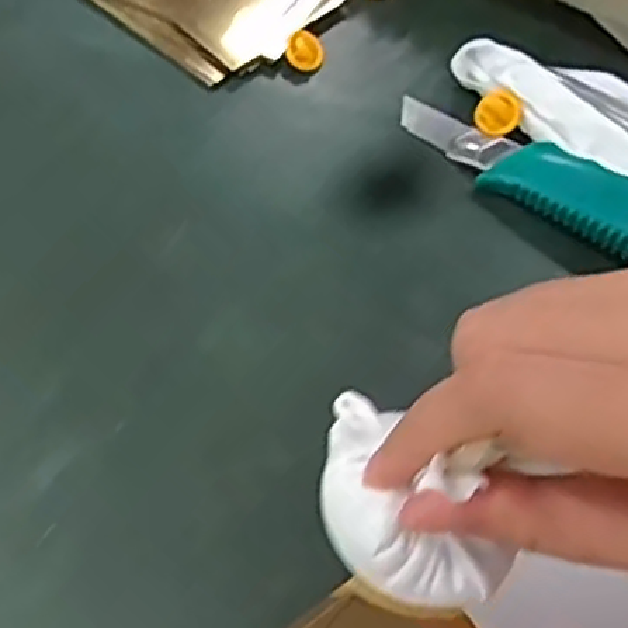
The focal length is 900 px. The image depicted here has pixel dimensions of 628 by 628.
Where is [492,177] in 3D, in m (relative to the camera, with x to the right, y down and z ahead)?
(0.077, -0.060, 0.409)

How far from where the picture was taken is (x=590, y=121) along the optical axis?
42.5 centimetres

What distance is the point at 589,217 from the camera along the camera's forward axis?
1.283 feet

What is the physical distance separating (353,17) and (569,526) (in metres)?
0.326

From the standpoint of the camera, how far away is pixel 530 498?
213mm

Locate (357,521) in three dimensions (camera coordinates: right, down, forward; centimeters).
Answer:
(1.1, 5.3, 23.2)

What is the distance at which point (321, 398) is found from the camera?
0.356m

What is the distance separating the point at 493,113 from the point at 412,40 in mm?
85

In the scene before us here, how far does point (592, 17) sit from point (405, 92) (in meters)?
0.096

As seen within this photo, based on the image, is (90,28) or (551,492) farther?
(90,28)

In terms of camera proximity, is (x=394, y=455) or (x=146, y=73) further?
(x=146, y=73)

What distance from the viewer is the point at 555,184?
0.402 meters

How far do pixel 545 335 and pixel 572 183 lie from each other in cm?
20.6

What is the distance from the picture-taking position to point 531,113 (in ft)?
1.375

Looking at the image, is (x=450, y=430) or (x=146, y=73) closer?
(x=450, y=430)

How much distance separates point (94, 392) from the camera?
356 mm

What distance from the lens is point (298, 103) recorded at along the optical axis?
429 mm

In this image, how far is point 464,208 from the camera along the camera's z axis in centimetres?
40.6

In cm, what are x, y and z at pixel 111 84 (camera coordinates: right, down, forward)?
(-9.6, -10.8, 42.2)

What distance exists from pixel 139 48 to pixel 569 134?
20.3cm

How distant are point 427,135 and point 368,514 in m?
0.239
